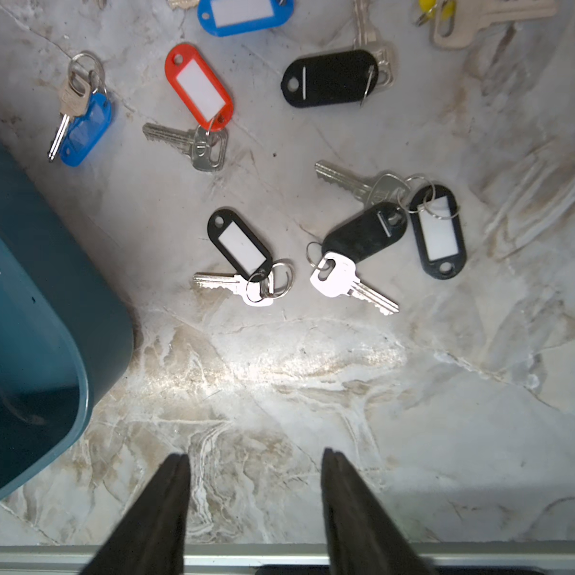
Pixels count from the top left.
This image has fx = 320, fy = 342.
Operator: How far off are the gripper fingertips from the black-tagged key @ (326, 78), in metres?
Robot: 0.169 m
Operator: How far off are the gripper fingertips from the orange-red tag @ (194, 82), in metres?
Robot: 0.181 m
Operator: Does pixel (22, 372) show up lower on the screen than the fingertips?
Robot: no
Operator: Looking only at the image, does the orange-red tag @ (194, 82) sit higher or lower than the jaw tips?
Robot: higher
